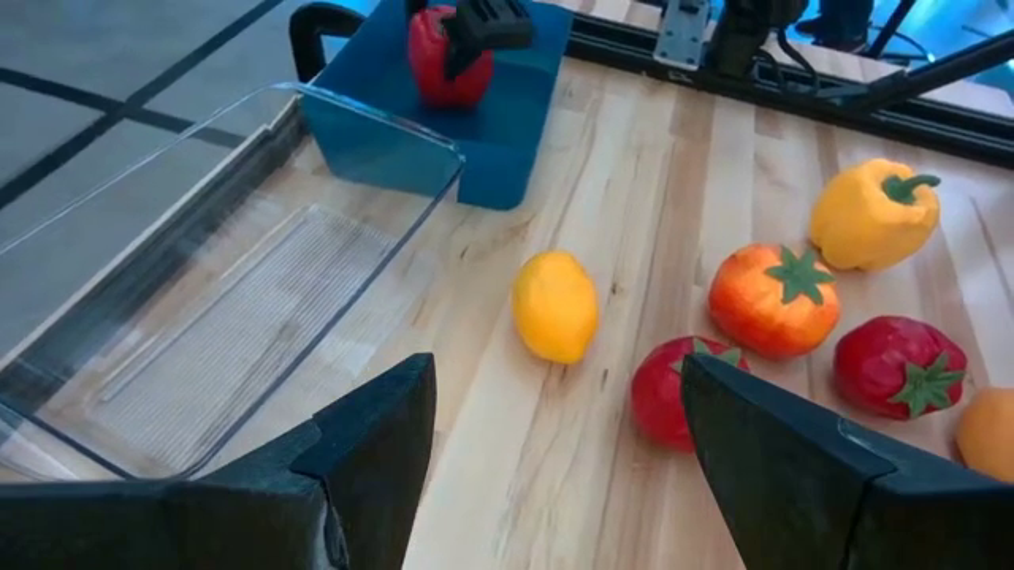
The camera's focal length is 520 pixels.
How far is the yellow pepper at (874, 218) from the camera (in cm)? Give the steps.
Actual size ≈ 8.5 cm
Opposite edges: (874, 160), (874, 269)
Size in the image = 269 - 160 = 109 px
Depth = focal length * actual size / size in the image = 520 * 8.5 / 109 = 40.6 cm
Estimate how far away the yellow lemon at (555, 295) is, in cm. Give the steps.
Actual size ≈ 7.2 cm
Opposite edges: (555, 250), (555, 361)
Size in the image = 361 - 250 = 111 px
Depth = focal length * actual size / size in the image = 520 * 7.2 / 111 = 33.7 cm
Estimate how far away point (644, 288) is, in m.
0.391
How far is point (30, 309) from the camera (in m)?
0.301
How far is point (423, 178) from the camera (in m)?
0.411
